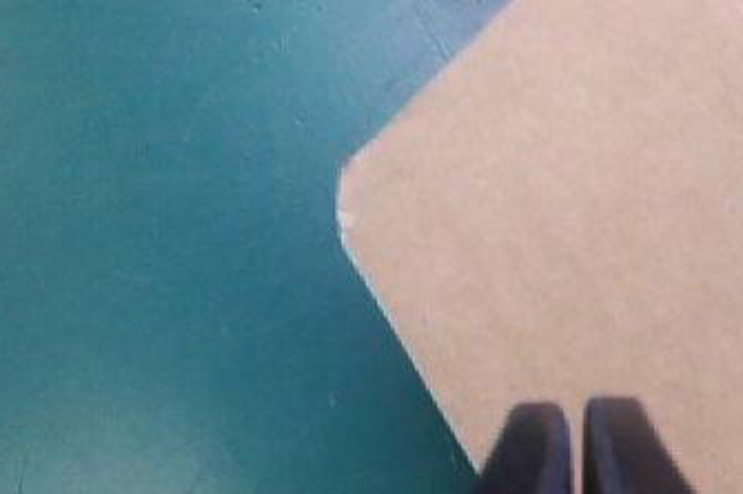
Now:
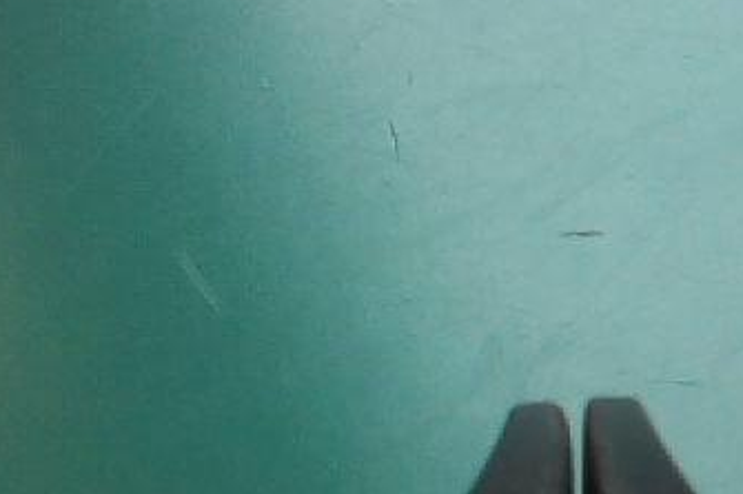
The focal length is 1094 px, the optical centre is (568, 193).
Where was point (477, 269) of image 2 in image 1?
out of view
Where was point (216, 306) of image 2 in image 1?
out of view
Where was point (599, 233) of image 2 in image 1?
out of view
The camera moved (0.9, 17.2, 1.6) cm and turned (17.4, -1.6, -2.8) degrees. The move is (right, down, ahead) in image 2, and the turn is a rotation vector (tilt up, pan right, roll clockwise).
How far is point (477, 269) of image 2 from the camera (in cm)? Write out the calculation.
Same point in image 1: out of view, so can't triangulate
Estimated depth ≈ 24.9 cm
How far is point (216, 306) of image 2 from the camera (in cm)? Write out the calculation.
Same point in image 1: out of view, so can't triangulate
Estimated depth ≈ 24.5 cm
